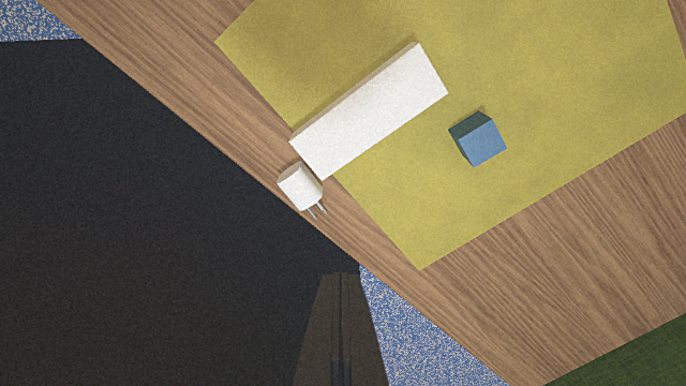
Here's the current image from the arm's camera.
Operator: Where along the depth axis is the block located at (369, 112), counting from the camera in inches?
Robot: approx. 11.3 inches
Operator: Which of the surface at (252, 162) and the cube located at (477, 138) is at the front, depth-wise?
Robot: the cube located at (477, 138)
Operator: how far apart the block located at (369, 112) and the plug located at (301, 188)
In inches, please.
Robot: approx. 3.8 inches
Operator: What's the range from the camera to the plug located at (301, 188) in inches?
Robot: approx. 12.5 inches
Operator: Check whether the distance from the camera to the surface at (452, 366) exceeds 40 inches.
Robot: yes
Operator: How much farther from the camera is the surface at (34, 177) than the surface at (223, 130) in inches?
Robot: approx. 7.6 inches
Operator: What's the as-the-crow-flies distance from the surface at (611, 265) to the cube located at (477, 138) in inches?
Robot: approx. 10.6 inches
